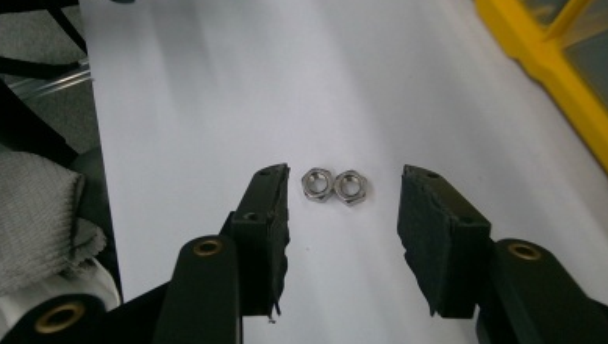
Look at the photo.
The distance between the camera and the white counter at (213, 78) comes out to 29.0cm.
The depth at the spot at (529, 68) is 23.3cm.
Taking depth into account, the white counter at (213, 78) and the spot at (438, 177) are 24.3cm apart.
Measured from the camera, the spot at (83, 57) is 108.0cm away.
